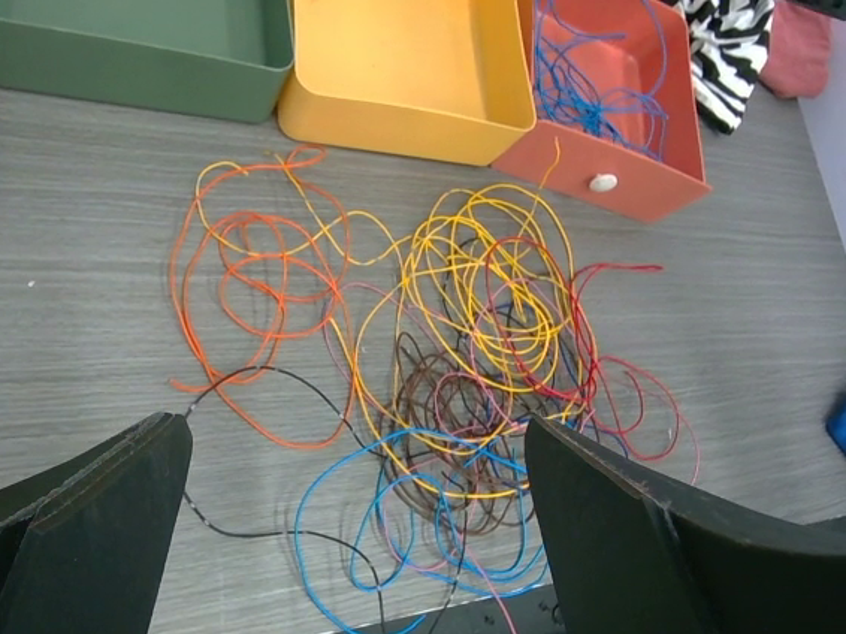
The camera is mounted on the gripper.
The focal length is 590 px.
1. Q: lateral offset of the green tray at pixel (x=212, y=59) from the end effector's fingertips. (Unit: cm) Return JSON. Use signs: + is right.
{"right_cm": -8.6}
2. In which direction and by how much should the end effector translate sideways to align with the square orange-yellow plastic bin at pixel (x=416, y=78) in cm? Return JSON. Count right as positive.
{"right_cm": 4.5}
3. The green tray: still ahead of the fingertips after they advance 11 centimeters in the direction they face? Return JSON.
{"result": true}
4. How far does the square orange-yellow plastic bin at pixel (x=416, y=78) lie from the point of view of this shot in cm? Return JSON.
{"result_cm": 47.0}
